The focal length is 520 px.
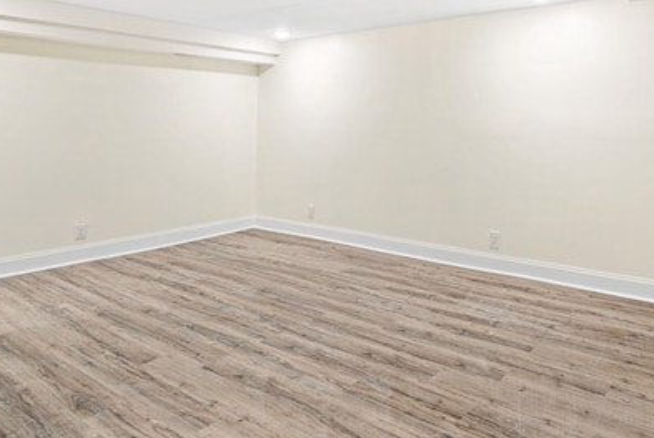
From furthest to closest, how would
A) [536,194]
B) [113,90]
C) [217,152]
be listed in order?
1. [217,152]
2. [113,90]
3. [536,194]

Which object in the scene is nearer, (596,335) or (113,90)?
(596,335)

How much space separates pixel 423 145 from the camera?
16.2 feet

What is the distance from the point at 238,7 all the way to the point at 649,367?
4014 mm

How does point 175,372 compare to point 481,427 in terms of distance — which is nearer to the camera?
point 481,427

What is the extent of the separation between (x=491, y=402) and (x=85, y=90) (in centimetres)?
443

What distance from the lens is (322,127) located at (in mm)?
5824

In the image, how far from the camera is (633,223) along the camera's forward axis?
146 inches

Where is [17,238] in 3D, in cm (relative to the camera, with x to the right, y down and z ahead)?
(-258, 16, 470)

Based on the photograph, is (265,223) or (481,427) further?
(265,223)

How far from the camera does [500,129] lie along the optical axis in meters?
4.40

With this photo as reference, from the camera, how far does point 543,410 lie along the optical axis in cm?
230

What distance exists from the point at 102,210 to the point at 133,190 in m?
0.37

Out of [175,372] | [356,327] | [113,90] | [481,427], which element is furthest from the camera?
[113,90]

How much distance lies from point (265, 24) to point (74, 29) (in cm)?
166

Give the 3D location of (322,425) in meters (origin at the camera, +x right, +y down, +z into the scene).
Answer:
(-0.01, 0.87, 2.26)

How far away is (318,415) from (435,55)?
141 inches

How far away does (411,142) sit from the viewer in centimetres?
503

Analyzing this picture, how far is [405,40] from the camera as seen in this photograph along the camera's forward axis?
4991 mm

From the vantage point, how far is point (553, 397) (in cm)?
242

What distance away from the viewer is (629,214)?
3.73 meters

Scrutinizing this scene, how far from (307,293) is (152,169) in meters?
2.48

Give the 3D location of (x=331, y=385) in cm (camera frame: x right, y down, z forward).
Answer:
(3, 81, 260)
